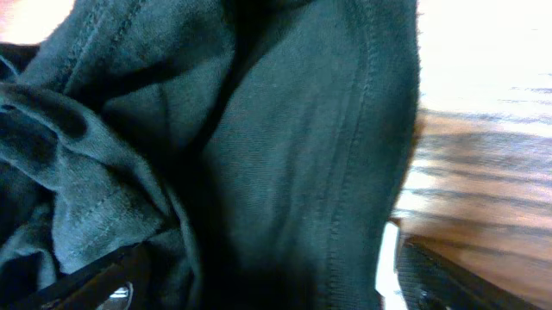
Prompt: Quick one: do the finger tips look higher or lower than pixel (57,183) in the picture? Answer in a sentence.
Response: In the picture, the finger tips appear lower than pixel (57,183).

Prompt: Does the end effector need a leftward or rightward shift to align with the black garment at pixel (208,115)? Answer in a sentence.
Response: Aligning the TCP with the black garment at pixel (208,115) requires a shift to the left.

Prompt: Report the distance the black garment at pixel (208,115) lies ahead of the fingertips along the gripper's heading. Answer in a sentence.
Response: Along the tool axis, the black garment at pixel (208,115) sits beyond the tool tip by 0.040 m.

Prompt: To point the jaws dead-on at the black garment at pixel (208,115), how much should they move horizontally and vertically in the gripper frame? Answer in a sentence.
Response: The sideways and vertical offset from the gripper's axis to the black garment at pixel (208,115) is 0.027 m left and 0.037 m up.

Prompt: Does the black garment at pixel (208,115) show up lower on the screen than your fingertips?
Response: No.

